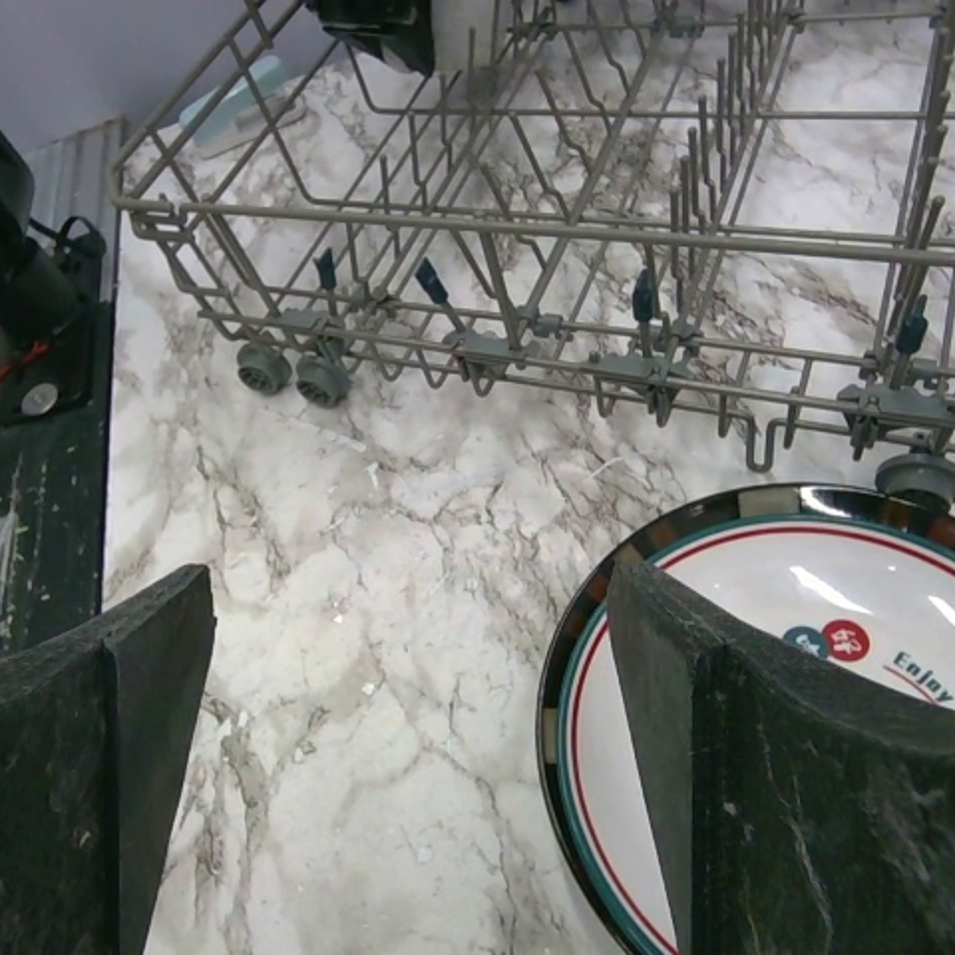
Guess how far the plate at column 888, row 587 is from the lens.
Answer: 32.5 cm.
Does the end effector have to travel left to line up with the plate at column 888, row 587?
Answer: No.
